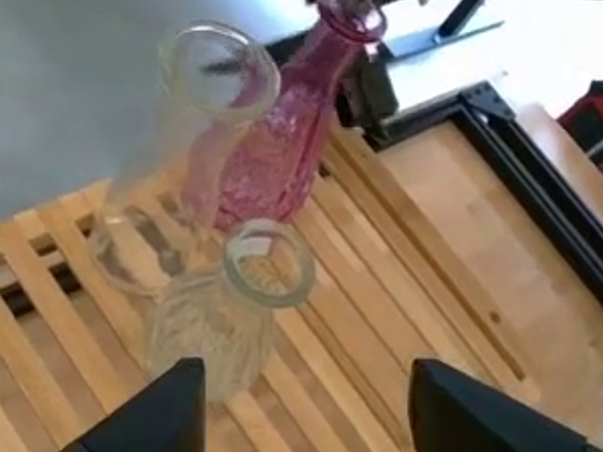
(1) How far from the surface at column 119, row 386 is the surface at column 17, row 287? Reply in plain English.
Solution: Just about 0.075 meters.
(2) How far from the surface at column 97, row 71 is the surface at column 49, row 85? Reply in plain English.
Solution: Just about 0.152 meters.
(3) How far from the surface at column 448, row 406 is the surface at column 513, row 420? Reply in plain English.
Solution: Just about 0.010 meters.
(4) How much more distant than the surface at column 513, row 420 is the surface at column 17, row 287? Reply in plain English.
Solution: That's about 0.241 meters.
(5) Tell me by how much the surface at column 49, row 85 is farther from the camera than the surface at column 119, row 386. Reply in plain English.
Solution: 1.359 meters.
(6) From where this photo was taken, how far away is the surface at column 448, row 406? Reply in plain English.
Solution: That's 0.089 meters.
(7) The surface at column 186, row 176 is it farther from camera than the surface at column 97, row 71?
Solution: no
